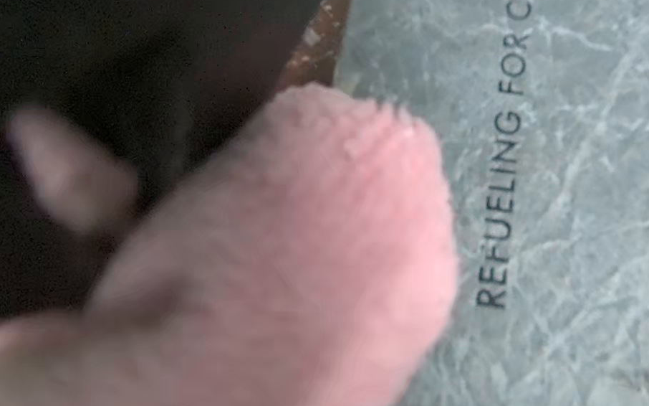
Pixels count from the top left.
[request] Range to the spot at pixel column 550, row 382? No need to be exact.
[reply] 6cm, roughly.
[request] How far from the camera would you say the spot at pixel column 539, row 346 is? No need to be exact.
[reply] About 7cm.
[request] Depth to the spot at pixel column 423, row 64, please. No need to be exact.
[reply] That's 8cm.
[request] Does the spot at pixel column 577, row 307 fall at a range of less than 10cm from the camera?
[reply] Yep.
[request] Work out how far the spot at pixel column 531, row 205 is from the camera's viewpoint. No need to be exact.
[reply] Around 7cm.
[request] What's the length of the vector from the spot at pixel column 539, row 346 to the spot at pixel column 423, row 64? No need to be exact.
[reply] About 5cm.
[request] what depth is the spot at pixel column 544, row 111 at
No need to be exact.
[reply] 8cm, roughly.
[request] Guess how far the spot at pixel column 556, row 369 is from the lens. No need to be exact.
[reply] Its depth is about 6cm.
